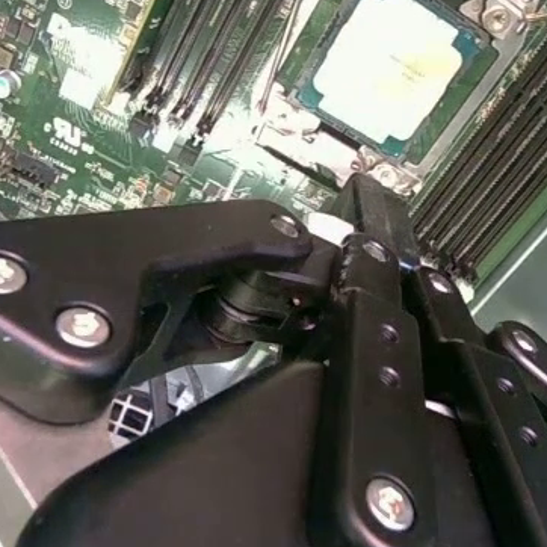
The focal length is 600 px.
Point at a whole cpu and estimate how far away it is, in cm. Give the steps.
Position in the image: (398, 65)
Endpoints: (328, 25), (455, 106)
Size in the image = sqrt((455 - 328)^2 + (106 - 25)^2) = 151 px
Physical size ≈ 5.7 cm
Depth = focal length * physical size / size in the image = 600 * 5.7 / 151 = 22.6 cm
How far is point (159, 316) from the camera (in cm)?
9.6
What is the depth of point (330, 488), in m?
0.063
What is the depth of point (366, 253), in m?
0.122
